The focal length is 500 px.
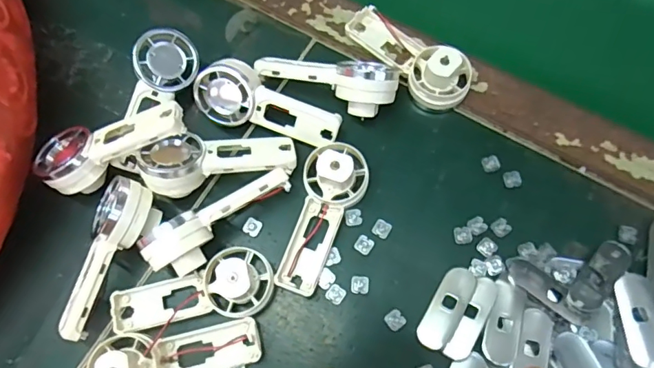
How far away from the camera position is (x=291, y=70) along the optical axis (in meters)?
0.318

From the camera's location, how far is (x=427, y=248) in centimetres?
30.0

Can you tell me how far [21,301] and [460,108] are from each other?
11.77 inches

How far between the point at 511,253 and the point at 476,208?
0.034 metres

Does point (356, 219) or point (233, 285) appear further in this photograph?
point (356, 219)

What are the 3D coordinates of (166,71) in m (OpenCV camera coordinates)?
(-0.102, -0.072, 0.315)

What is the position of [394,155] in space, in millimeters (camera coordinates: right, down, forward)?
(44, -18, 320)

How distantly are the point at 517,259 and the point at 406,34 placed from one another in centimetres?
16.8

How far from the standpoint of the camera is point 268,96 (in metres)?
0.307

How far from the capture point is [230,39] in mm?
354

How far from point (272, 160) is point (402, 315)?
0.394ft

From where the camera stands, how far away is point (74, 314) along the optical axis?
0.891 ft

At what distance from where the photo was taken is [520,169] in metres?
0.312

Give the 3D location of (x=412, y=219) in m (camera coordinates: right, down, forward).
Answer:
(0.053, 0.022, 0.307)

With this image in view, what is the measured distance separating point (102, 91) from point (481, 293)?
28.2cm

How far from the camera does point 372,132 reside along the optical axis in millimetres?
323

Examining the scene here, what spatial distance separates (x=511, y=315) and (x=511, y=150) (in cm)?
10.3

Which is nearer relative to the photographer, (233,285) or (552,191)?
(233,285)

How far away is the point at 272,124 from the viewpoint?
0.316 m

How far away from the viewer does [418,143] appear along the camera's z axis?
0.322m
